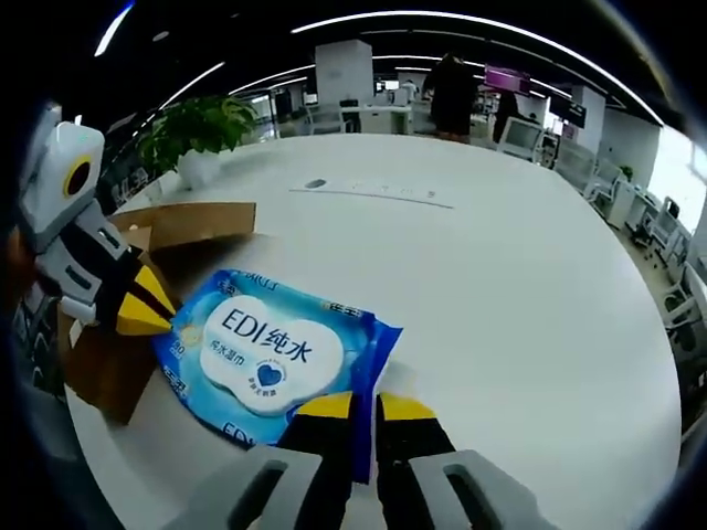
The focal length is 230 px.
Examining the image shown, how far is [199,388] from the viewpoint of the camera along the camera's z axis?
120 millimetres

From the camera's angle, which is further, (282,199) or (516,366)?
(282,199)

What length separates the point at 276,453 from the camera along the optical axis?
5.2cm

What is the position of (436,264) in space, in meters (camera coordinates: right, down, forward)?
(0.076, -0.020, 0.237)

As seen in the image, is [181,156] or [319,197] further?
[181,156]

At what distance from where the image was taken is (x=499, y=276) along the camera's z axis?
8.66 inches

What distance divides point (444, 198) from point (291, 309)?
30.8 cm

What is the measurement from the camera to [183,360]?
13.2 centimetres

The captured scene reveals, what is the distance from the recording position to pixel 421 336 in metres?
0.178

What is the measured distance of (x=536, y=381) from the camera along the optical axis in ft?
0.449

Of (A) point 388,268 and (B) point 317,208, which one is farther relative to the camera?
(B) point 317,208

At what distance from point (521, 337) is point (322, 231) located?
254 millimetres

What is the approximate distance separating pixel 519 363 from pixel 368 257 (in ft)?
0.593

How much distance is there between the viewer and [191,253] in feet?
0.923

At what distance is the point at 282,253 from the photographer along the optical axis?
10.33 inches

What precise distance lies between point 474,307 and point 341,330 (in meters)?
0.123

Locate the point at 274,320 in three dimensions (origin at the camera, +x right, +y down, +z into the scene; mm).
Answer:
(-63, 26, 154)
